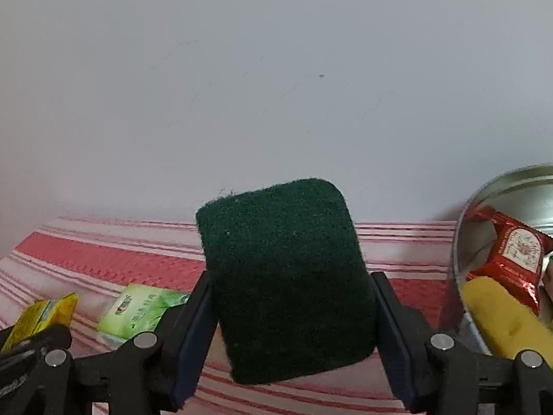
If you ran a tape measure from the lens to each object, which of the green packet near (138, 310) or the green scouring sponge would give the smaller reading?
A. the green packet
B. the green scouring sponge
B.
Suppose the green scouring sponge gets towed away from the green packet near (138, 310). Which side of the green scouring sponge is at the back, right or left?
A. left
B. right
A.
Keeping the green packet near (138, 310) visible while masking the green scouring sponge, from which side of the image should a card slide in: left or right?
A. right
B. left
A.
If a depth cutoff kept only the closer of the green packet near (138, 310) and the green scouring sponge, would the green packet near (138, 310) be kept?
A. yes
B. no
B.
